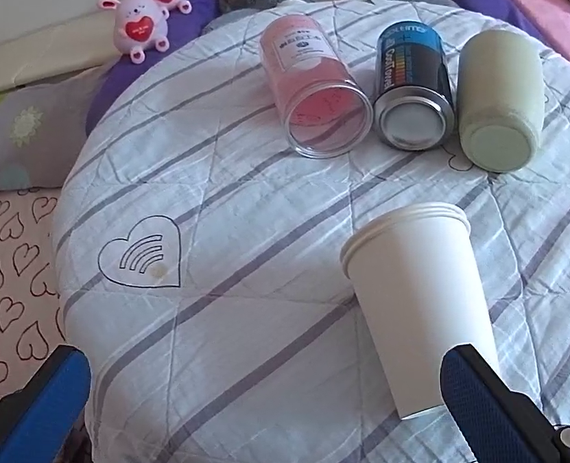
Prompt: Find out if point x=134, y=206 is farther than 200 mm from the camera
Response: Yes.

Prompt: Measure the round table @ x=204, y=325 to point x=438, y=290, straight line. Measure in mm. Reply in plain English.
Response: Somewhere around 136 mm.

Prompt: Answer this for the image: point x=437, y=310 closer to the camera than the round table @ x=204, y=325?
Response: Yes.

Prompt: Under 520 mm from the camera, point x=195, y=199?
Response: Yes.

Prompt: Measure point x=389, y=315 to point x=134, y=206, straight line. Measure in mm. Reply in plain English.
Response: It's about 209 mm.

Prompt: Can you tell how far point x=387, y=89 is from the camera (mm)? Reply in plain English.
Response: Approximately 287 mm.

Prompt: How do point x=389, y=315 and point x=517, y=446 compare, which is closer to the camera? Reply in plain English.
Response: Point x=517, y=446 is nearer the lens.

